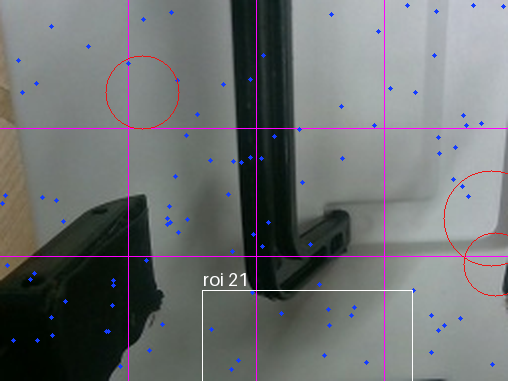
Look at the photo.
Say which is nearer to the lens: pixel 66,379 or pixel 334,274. Pixel 66,379.
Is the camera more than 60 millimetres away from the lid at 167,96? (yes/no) Yes.
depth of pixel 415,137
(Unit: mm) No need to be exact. About 124 millimetres.
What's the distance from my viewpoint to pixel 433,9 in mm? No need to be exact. About 117 millimetres.
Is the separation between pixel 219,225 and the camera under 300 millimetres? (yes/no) Yes.
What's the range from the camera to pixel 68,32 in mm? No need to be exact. About 122 millimetres.
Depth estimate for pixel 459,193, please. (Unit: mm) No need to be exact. About 127 millimetres.
